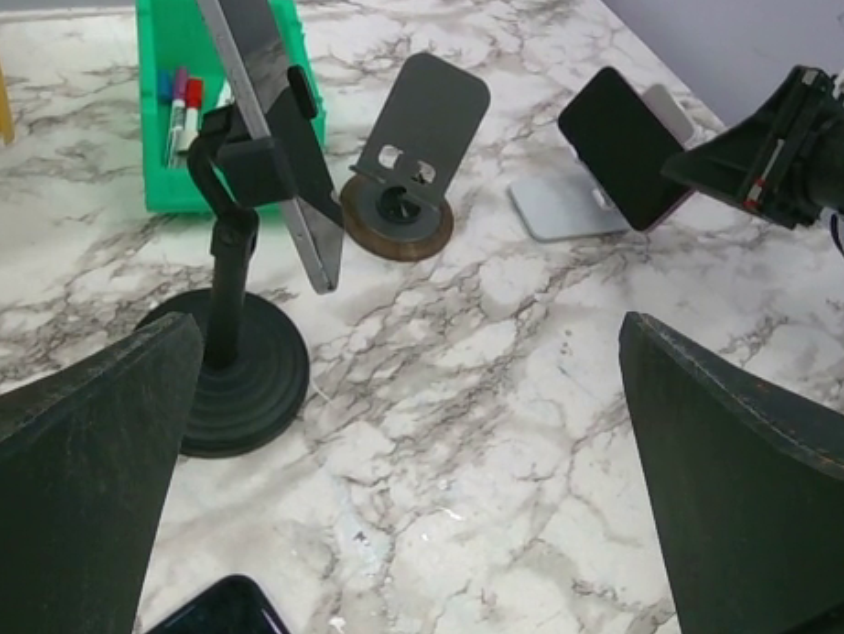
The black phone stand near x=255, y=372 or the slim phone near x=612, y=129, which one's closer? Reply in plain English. Between the slim phone near x=612, y=129 and the black phone stand near x=255, y=372, the one more in the foreground is the black phone stand.
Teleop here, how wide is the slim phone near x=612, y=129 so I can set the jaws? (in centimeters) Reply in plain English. The slim phone near x=612, y=129 is approximately 6.9 cm in width.
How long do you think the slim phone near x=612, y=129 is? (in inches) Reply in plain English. The longest measurement of the slim phone near x=612, y=129 is around 4.8 in.
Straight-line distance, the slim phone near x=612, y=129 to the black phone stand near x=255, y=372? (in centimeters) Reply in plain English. The estimated distance from the black phone stand near x=255, y=372 to the slim phone near x=612, y=129 is 33.3 cm.
